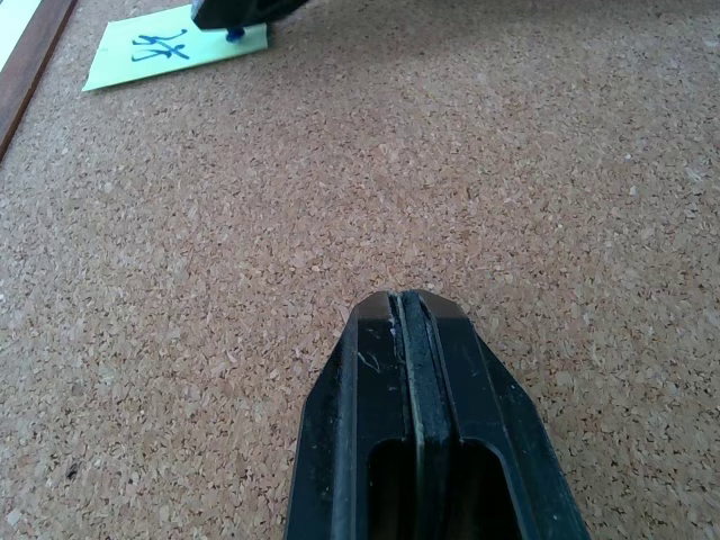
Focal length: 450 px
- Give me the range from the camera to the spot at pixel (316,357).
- Depth: 4.2 in.
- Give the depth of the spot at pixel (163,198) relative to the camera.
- Depth: 5.5 in.
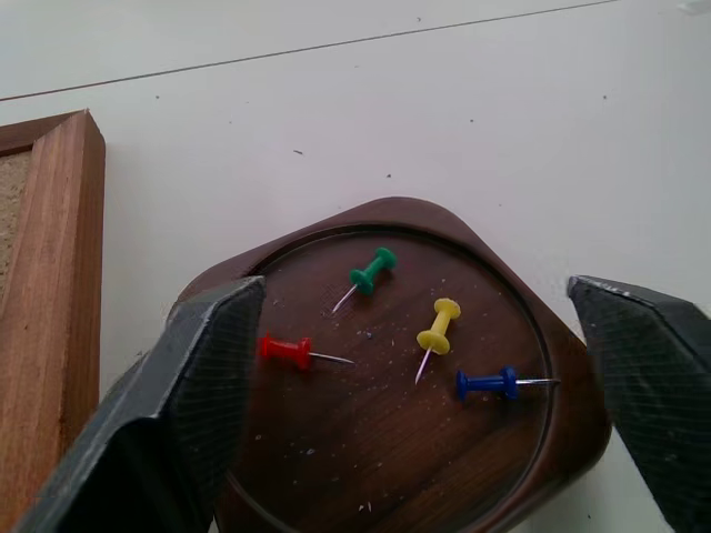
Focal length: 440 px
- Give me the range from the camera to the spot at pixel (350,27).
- Depth: 10.0 in.
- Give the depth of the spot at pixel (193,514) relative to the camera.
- Depth: 2.5 in.
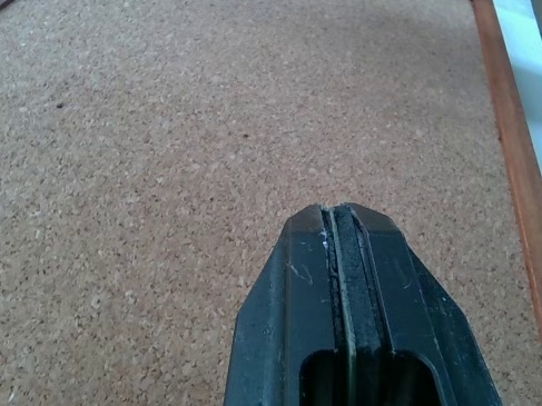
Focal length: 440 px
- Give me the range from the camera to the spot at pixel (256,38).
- Depth: 9.6 in.
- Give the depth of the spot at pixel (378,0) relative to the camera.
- Depth: 12.1 in.
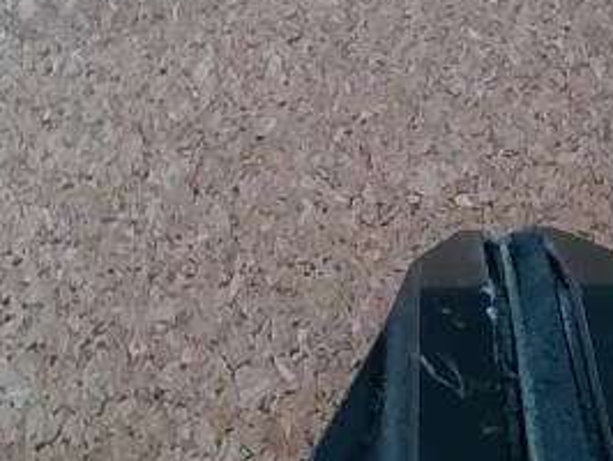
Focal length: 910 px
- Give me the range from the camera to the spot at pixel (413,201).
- Depth: 4.6 in.
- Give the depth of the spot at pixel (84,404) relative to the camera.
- Depth: 4.4 in.
